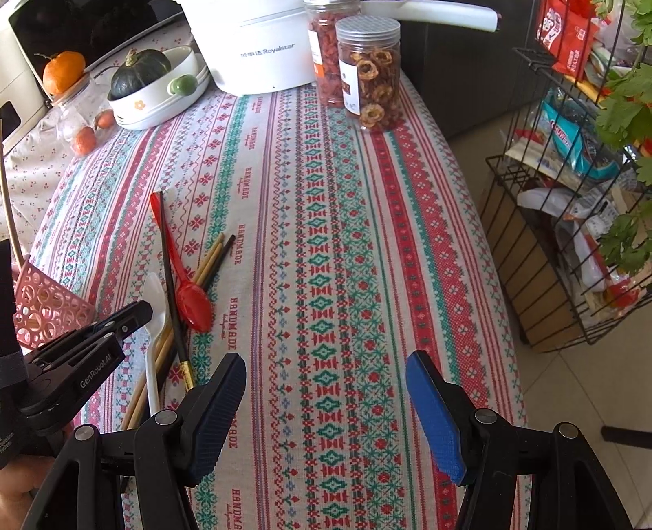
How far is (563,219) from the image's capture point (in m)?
0.270

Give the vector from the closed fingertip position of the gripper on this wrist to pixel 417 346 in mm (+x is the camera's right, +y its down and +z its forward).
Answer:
(60, 12, 63)

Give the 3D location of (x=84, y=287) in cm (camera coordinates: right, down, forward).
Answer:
(-27.1, 1.5, 25.5)

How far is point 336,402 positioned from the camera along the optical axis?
185 millimetres

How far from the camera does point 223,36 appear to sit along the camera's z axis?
25.9 centimetres

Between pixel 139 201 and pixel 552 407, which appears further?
pixel 552 407

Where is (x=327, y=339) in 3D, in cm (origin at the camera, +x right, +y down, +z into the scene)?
(0.0, 4.5, 20.6)

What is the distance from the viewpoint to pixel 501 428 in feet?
0.216

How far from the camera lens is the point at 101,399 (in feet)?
0.648

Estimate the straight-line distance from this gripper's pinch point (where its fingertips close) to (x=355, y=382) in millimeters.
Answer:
71

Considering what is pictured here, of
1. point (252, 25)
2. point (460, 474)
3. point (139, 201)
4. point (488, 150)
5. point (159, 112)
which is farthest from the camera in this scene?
point (488, 150)

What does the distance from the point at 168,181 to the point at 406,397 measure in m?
0.327

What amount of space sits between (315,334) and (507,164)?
14.75 inches

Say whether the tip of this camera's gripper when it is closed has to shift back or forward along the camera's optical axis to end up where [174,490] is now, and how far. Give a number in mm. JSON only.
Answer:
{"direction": "back", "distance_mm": 83}

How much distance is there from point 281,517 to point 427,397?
144 mm

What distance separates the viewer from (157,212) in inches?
11.12

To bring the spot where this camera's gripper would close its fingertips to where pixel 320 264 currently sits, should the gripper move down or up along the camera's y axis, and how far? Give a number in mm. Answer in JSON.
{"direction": "up", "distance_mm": 44}

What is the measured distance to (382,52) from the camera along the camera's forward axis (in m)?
0.212

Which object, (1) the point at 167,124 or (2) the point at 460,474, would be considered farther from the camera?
(1) the point at 167,124

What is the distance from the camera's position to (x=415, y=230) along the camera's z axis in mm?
235

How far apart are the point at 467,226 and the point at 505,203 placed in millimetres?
224

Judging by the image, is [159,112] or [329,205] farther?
[159,112]

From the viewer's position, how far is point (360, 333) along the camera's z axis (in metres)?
0.205

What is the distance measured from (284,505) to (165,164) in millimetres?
375

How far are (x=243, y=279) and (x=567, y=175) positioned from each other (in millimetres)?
362

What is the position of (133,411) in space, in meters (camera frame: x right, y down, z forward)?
(-0.159, 0.112, 0.189)

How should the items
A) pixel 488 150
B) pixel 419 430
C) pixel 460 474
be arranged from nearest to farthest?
1. pixel 460 474
2. pixel 419 430
3. pixel 488 150
